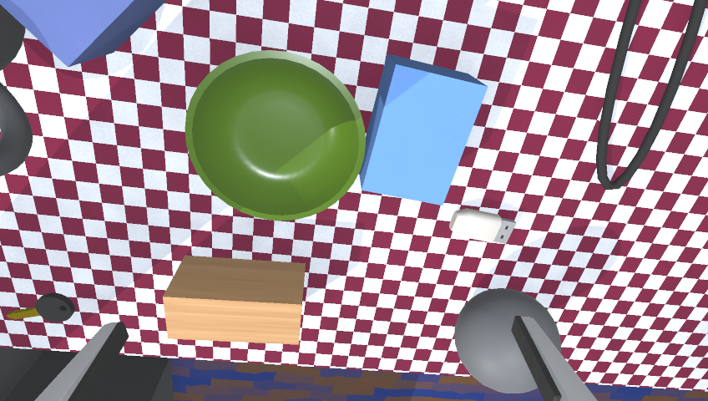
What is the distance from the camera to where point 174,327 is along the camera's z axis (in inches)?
8.21

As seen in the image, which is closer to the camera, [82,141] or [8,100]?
[8,100]

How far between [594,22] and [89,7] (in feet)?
0.664

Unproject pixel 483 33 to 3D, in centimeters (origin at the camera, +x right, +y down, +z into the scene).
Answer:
(5.8, -7.4, 18.2)

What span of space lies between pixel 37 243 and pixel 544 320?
0.901 feet

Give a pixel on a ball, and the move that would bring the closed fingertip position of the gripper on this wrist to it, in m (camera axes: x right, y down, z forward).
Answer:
(496, 340), offset (0.082, 0.038, 0.099)

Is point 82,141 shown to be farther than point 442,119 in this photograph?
Yes

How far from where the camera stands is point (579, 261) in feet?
0.807

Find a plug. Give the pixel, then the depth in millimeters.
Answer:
[481,225], 220 millimeters

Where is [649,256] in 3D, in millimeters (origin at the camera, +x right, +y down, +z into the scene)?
(179, 34, 247)

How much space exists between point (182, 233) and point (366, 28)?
14.3 centimetres

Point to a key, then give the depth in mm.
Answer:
[48, 308], 237 mm

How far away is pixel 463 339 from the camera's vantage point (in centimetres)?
22.4

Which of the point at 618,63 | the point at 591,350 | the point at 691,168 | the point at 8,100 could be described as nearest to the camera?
the point at 8,100

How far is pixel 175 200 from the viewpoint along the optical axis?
0.213m

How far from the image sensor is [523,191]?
221mm

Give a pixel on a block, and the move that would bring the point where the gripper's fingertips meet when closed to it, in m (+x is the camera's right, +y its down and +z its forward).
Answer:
(418, 129), offset (0.036, -0.064, 0.062)

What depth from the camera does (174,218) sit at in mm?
218

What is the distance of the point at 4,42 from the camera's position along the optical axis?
16.3 centimetres

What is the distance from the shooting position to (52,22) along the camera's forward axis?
140 mm

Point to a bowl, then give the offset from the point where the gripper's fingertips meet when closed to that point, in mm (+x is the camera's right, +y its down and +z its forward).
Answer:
[275,135], offset (-29, -65, 84)

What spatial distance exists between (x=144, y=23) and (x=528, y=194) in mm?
204
